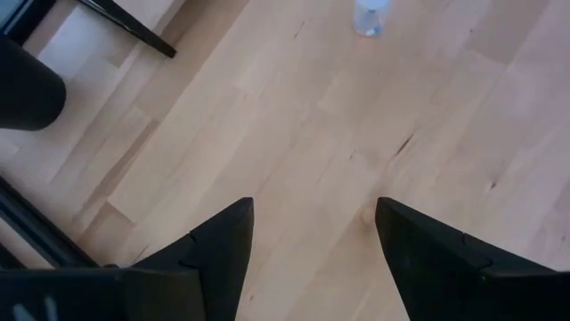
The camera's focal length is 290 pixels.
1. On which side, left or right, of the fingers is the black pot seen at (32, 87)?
Left
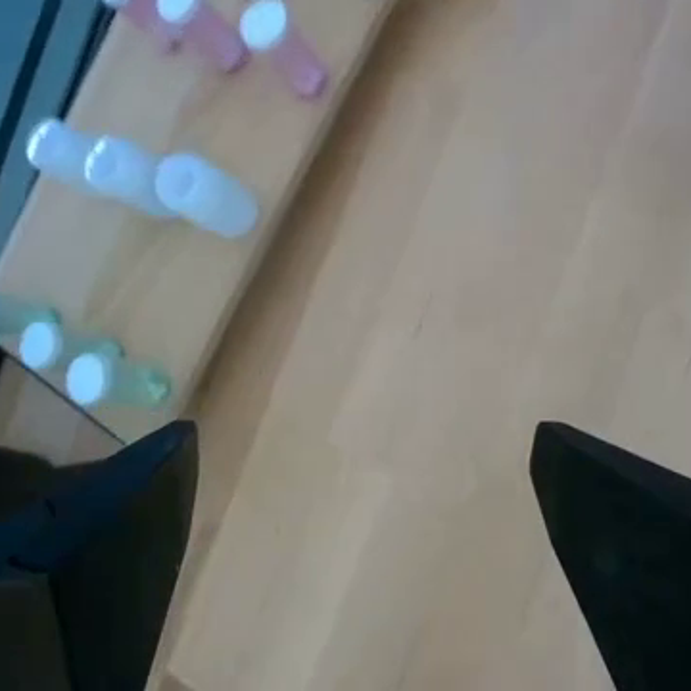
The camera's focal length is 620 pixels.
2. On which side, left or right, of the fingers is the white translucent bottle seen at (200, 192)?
Left
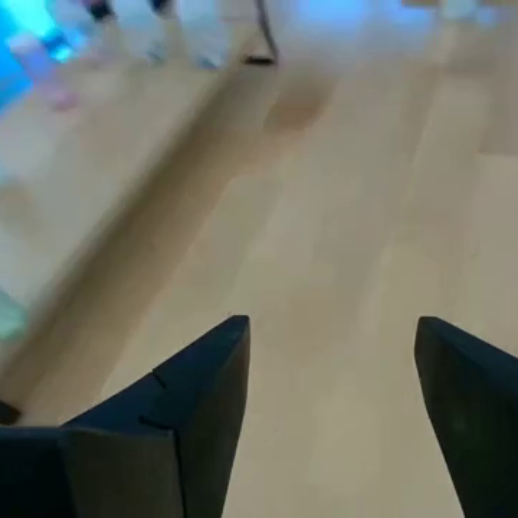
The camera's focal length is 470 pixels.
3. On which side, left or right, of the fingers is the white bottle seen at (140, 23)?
Left
